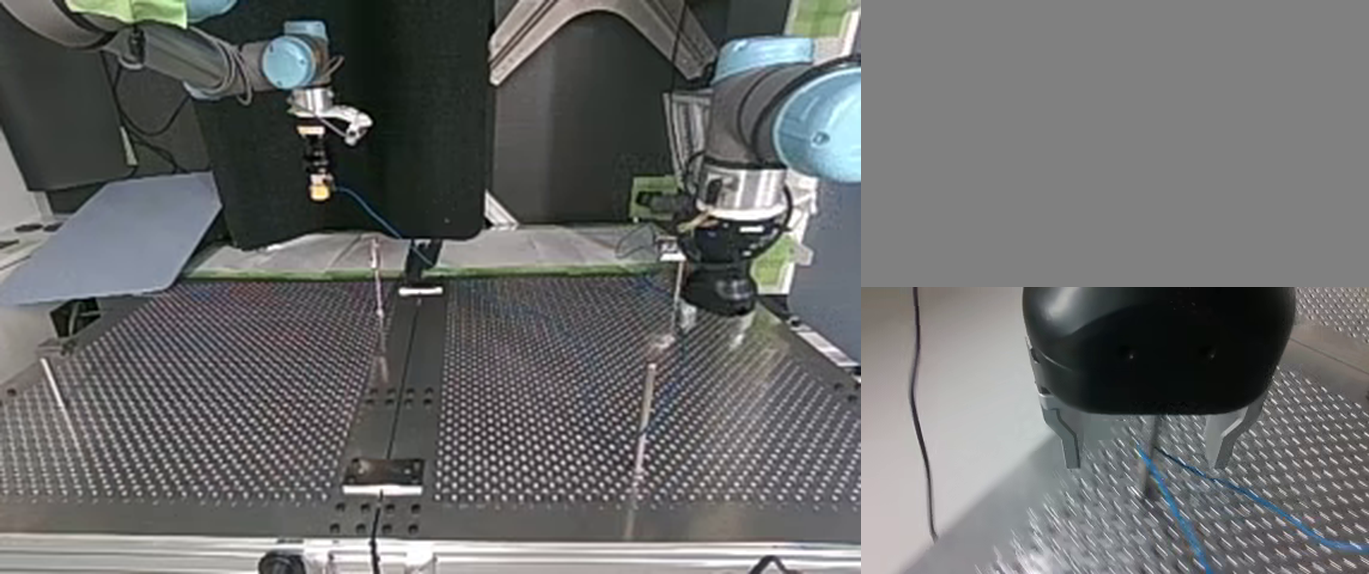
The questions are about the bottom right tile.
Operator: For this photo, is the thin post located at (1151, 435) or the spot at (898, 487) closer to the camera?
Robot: The thin post located at (1151, 435).
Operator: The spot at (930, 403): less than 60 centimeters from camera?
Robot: Yes.
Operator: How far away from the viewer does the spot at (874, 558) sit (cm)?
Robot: 29.1 centimeters.
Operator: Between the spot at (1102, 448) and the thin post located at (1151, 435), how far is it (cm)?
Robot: 10.1 centimeters.
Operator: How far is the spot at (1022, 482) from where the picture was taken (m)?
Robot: 0.339 meters.
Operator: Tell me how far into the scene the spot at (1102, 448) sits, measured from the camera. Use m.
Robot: 0.367 meters.
